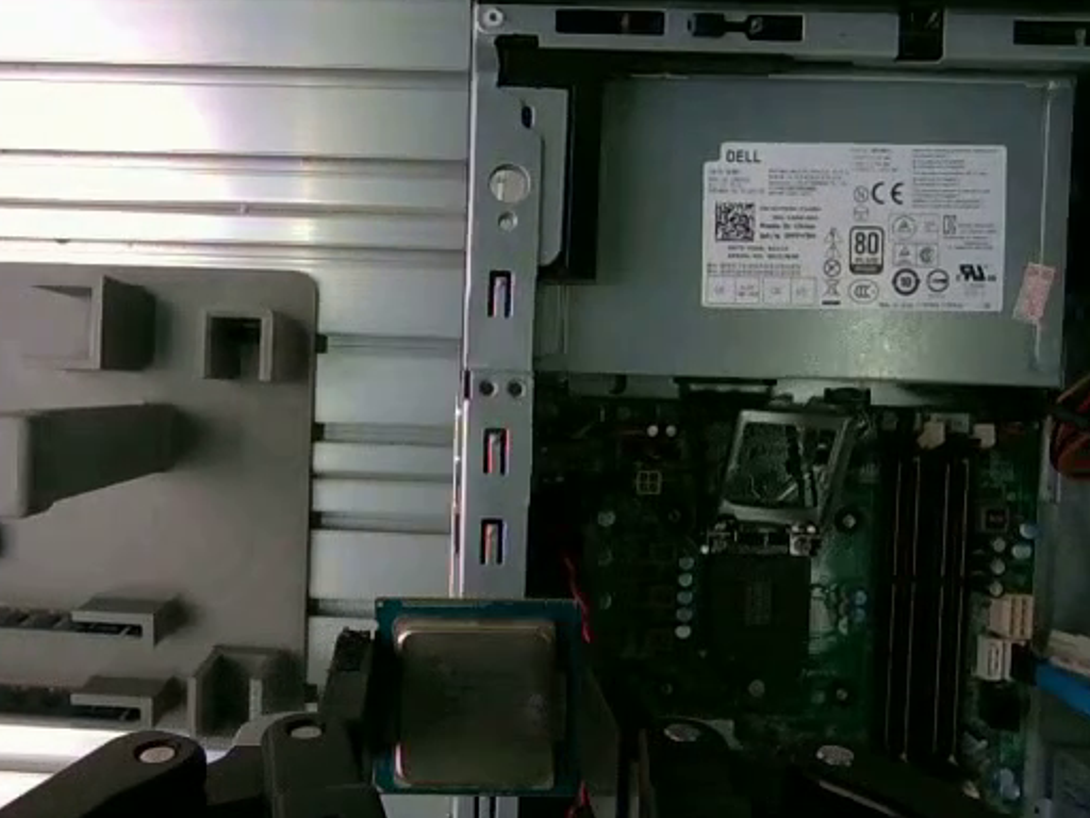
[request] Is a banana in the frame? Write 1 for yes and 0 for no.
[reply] 0
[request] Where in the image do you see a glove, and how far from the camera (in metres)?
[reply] I can't answer that: there isn't a glove in the photo.
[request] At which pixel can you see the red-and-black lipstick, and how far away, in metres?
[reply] I can't tell, because I don't see any red-and-black lipstick.
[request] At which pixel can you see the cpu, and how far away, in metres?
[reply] (x=475, y=697), 0.154 meters
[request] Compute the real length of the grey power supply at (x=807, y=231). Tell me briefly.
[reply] That's around 0.118 meters.
